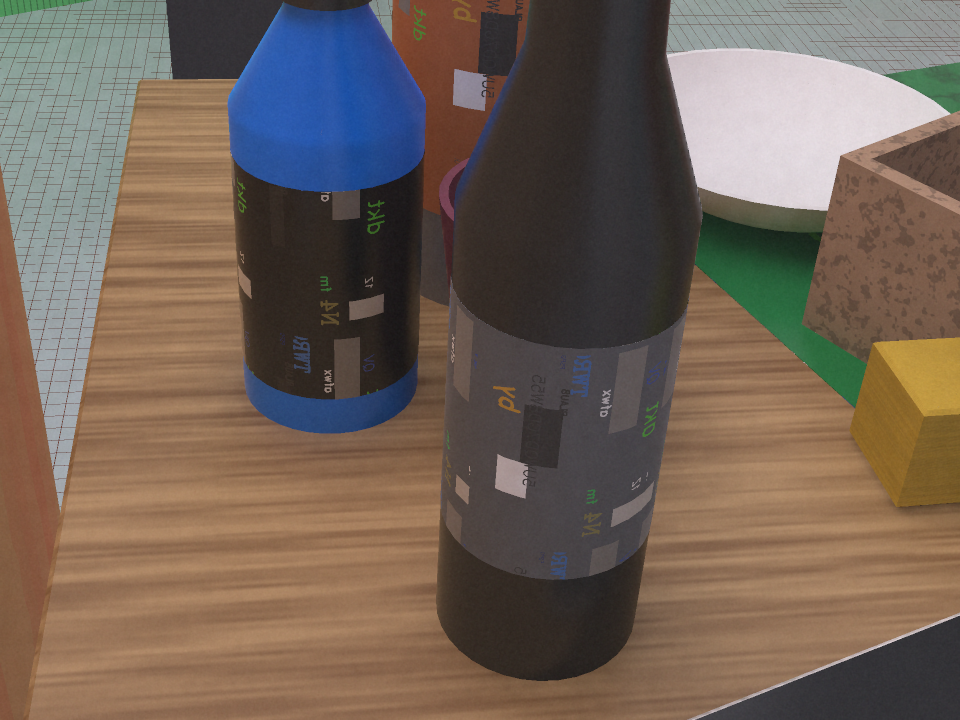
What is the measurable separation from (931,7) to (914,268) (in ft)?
10.493

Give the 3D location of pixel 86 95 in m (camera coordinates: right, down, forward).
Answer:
(-0.799, -0.537, 2.726)

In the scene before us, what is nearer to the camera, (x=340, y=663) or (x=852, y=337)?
(x=340, y=663)

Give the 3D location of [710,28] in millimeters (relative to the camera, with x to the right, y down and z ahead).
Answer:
(550, -792, 3206)

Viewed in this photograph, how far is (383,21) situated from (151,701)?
290.7cm

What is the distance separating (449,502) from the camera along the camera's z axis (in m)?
0.366

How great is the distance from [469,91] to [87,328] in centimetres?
168.4

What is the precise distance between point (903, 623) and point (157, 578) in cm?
22.6

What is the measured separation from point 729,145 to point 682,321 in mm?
349

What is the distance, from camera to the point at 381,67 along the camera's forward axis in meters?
0.409

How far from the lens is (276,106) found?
40.4 centimetres

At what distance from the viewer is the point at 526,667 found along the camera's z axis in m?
0.378

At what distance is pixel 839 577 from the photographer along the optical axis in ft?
1.383

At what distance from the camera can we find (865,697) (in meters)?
0.371

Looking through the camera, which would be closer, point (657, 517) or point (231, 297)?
point (657, 517)

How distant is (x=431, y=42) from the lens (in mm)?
479

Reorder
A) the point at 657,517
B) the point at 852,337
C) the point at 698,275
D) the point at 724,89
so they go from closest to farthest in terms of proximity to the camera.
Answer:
the point at 657,517 → the point at 852,337 → the point at 698,275 → the point at 724,89

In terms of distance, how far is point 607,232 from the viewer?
29.9cm

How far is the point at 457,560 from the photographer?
1.219 ft

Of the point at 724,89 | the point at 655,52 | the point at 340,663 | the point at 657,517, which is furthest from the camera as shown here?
the point at 724,89

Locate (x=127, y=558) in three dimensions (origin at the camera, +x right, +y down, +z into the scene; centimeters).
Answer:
(-10.8, 6.1, 41.2)

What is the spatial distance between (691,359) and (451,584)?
17.4cm

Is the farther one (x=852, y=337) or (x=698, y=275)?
(x=698, y=275)
